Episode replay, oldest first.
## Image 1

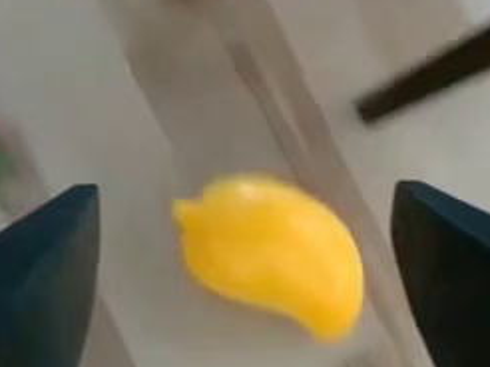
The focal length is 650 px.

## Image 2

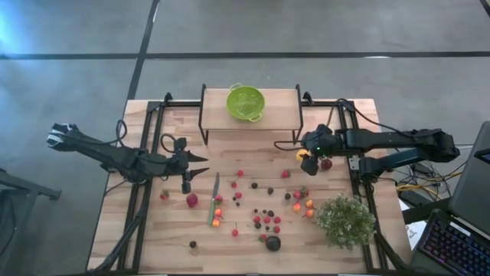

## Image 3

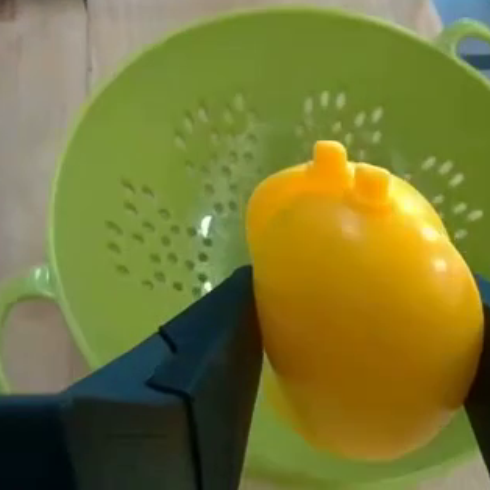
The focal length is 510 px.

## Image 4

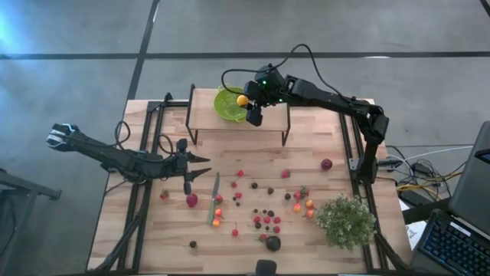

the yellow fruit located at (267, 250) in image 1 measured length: 6.5 cm
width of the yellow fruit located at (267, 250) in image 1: 3.9 cm
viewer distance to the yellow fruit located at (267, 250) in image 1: 19.8 cm
